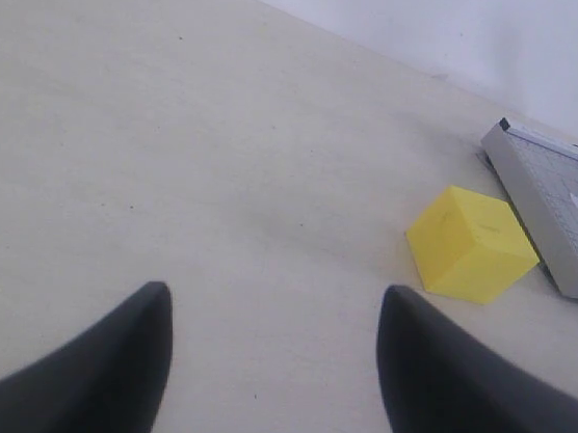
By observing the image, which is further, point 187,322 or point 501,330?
point 501,330

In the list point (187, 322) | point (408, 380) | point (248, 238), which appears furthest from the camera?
point (248, 238)

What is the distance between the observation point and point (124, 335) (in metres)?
0.09

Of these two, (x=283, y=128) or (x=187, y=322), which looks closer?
(x=187, y=322)

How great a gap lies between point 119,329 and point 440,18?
2.168 ft

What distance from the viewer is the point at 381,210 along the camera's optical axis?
438 millimetres

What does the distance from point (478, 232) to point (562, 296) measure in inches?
6.74

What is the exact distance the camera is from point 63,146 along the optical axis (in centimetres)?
32.9

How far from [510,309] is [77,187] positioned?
0.35 meters

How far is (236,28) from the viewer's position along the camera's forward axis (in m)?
0.55

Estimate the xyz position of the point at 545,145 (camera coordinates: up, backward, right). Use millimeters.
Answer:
(83, -599, 301)

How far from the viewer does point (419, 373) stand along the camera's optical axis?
97 mm

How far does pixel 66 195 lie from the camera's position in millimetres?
304

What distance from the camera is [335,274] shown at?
36.1cm

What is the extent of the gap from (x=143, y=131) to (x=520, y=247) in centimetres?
29.0

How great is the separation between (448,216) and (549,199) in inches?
7.35

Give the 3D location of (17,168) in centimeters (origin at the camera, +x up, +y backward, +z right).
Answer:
(2.9, -30.3, -16.5)

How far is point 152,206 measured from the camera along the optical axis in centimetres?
32.9

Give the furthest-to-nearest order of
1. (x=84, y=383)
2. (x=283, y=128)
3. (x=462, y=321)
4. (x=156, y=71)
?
(x=283, y=128) > (x=156, y=71) > (x=462, y=321) > (x=84, y=383)

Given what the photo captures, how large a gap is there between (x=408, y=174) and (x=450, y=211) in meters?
0.12

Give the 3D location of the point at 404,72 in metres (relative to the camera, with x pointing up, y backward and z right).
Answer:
(0.193, -0.670, 0.155)

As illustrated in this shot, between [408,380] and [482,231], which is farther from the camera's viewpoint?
[482,231]

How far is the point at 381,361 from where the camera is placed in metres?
0.12
